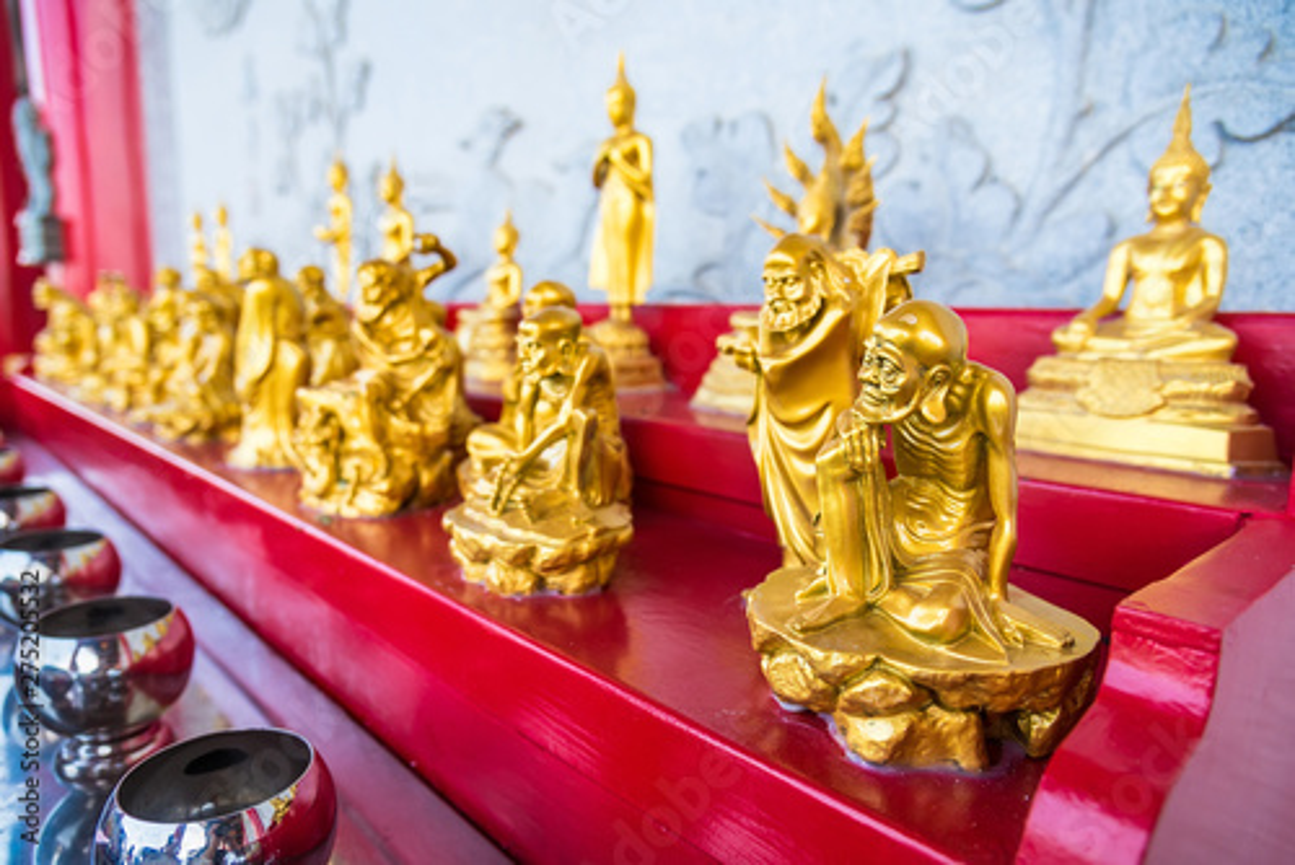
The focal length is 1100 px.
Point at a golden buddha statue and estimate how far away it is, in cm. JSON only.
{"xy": [923, 571], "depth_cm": 48.0}
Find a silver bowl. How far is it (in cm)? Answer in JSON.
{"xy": [104, 682], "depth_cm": 64.5}
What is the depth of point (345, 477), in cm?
84.9
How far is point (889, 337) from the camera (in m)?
0.462
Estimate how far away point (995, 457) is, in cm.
49.0
